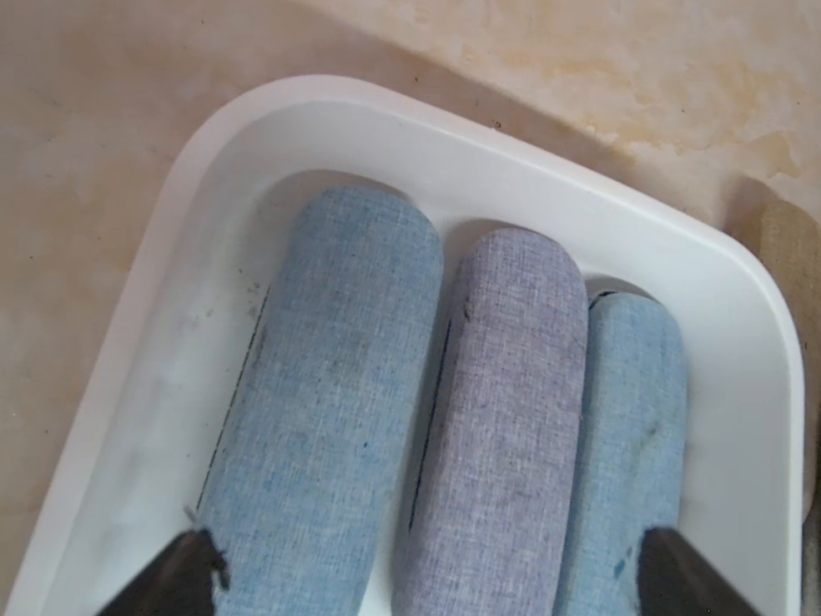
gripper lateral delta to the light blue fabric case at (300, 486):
left: 3.9cm
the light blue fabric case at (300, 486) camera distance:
18.1cm
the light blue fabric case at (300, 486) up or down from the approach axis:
down
